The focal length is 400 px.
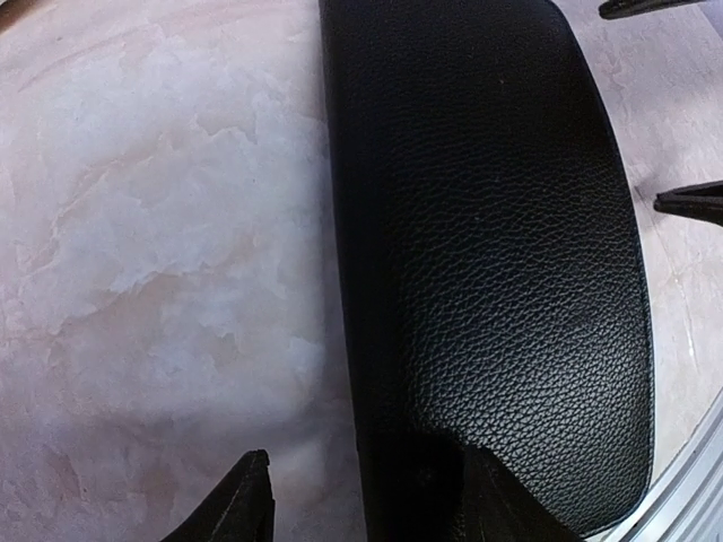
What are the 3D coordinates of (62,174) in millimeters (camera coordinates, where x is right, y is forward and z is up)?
(-110, 115, 36)

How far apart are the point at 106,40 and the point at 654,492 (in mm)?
342

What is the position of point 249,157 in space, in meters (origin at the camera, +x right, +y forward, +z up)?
(-0.040, 0.133, 0.040)

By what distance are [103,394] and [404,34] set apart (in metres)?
0.162

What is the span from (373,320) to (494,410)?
0.043m

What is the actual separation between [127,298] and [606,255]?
6.27 inches

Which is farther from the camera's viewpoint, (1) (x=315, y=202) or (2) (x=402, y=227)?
(1) (x=315, y=202)

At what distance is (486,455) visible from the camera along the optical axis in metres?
0.084

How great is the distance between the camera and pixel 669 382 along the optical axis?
0.160m

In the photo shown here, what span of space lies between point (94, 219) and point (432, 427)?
0.127 m

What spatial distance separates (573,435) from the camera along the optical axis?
0.344 feet

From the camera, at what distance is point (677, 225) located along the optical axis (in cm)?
18.3

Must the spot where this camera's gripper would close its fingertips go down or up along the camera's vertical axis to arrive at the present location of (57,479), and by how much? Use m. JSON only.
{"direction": "down", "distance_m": 0.020}

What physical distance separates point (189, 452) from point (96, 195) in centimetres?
9.3

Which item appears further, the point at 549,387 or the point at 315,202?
the point at 315,202

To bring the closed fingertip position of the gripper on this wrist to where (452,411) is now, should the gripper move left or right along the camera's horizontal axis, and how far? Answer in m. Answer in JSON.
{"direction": "right", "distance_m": 0.023}

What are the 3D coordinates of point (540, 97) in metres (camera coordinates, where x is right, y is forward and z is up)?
(0.066, 0.128, 0.064)

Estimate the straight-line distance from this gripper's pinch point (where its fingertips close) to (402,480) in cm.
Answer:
1.2

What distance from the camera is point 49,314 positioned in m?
0.106

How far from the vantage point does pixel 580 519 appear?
10.2cm

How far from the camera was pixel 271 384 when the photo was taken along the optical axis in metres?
0.120

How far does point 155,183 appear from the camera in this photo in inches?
4.85

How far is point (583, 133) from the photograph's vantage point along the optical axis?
126 millimetres

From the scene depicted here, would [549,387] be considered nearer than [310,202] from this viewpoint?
Yes

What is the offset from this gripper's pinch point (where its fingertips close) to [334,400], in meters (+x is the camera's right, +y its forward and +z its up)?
(-0.010, 0.029, 0.010)
